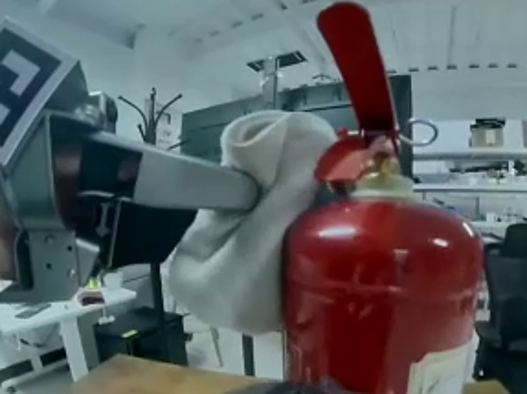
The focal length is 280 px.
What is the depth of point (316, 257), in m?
0.140
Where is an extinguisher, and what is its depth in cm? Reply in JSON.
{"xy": [381, 264], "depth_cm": 12.3}
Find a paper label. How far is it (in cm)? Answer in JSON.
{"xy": [437, 378], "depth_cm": 12.4}
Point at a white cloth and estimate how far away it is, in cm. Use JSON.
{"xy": [224, 264], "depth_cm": 17.4}
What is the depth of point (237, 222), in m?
0.177
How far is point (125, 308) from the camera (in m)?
1.678
